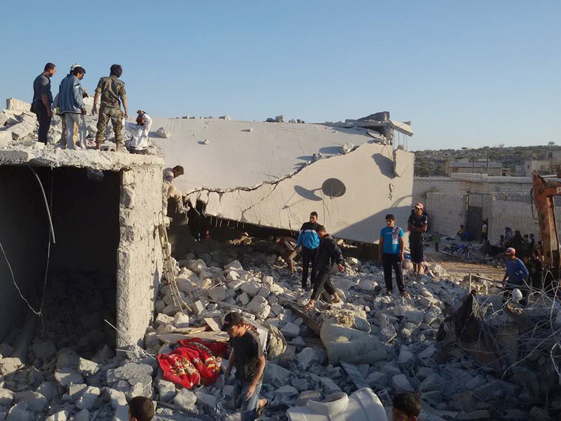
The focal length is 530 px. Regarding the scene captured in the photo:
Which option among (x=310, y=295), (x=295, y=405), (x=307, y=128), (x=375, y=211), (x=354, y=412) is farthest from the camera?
(x=307, y=128)

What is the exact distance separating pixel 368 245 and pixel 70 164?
20.6 feet

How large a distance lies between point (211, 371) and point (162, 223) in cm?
247

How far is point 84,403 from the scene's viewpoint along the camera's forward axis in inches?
195

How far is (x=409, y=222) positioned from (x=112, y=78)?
4.93 m

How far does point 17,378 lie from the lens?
5.83 meters

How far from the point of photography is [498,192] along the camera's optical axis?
20000 millimetres

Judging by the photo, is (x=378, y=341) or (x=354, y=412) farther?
(x=378, y=341)

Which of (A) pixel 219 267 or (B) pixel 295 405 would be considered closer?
(B) pixel 295 405

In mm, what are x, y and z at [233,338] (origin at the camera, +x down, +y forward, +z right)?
(1067, 4375, -388)

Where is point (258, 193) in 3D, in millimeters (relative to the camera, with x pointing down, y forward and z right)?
(-285, 9039, -383)

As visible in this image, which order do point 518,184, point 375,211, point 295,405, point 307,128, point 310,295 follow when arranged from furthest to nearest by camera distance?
point 518,184 → point 307,128 → point 375,211 → point 310,295 → point 295,405

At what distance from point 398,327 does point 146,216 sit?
3.51 m

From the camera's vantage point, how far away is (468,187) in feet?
77.8

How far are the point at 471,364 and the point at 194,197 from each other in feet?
15.8

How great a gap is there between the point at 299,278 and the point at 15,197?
426 cm

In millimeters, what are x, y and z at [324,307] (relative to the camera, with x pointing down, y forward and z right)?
(1299, 7078, 588)

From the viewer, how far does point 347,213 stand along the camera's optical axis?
31.0 feet

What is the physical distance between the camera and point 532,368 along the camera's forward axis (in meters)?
5.06

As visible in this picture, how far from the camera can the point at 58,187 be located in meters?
8.43

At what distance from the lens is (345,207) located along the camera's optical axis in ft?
31.0

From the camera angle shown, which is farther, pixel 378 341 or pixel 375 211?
pixel 375 211

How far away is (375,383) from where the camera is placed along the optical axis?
556 centimetres
